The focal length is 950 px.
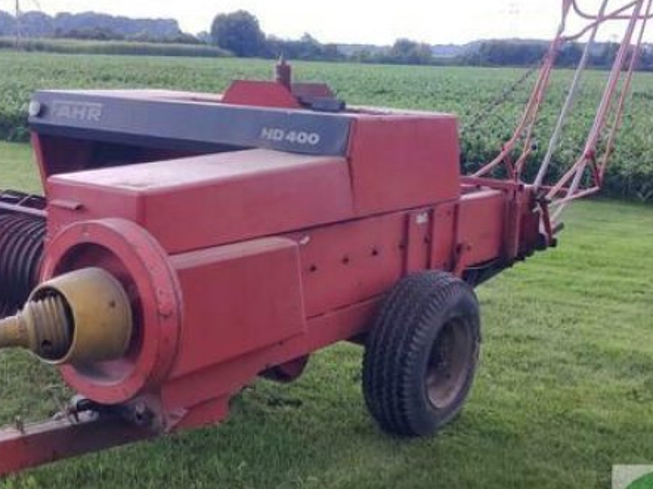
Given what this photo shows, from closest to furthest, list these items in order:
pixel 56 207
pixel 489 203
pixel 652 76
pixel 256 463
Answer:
pixel 56 207 < pixel 256 463 < pixel 489 203 < pixel 652 76

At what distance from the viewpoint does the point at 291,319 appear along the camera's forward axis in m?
3.30

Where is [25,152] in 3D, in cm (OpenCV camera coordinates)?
(-473, -145, 1511)

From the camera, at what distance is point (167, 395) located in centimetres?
297

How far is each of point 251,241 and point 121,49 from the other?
2331 inches

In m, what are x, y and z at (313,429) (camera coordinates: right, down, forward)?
(-0.06, 0.86, 4.48)

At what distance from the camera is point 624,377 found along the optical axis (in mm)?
5374

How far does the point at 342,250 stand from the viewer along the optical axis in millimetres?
3727

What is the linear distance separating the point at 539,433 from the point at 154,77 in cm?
3033

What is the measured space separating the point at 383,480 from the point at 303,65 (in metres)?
47.2

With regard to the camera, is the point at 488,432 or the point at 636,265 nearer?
the point at 488,432

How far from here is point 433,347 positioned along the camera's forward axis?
4.23m

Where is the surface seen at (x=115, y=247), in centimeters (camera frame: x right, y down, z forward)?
(-60, 1, 275)

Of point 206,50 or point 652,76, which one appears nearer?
point 652,76

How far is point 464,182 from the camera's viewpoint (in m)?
5.09

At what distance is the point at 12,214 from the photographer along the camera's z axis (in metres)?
4.51

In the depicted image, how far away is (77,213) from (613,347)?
12.7ft

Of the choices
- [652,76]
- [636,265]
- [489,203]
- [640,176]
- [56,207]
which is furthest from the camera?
[652,76]

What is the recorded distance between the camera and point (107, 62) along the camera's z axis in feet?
142

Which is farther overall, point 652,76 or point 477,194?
point 652,76

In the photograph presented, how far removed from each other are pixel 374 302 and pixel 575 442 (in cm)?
128

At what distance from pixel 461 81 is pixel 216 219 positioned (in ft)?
114

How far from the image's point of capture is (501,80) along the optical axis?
38580mm
